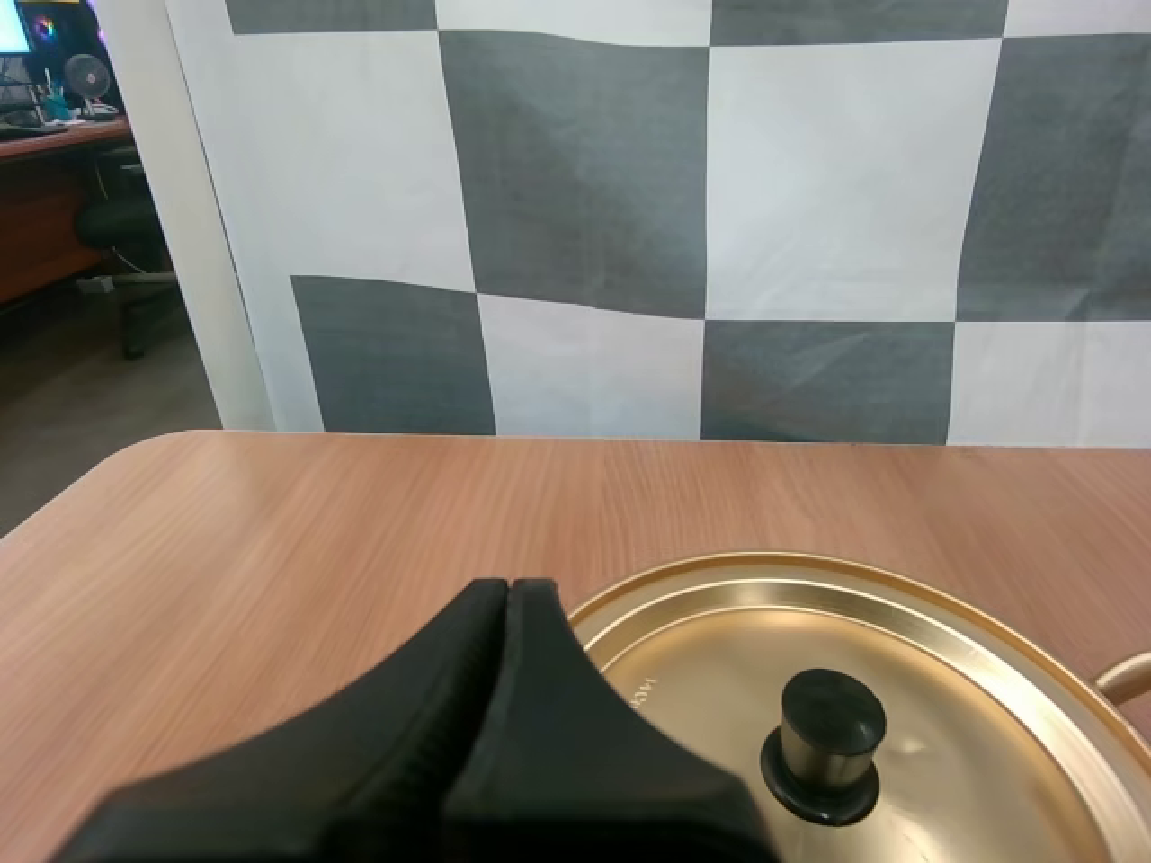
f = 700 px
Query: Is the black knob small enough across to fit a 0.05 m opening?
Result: yes
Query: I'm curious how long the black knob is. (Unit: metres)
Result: 0.033 m
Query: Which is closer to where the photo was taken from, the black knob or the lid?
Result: the black knob
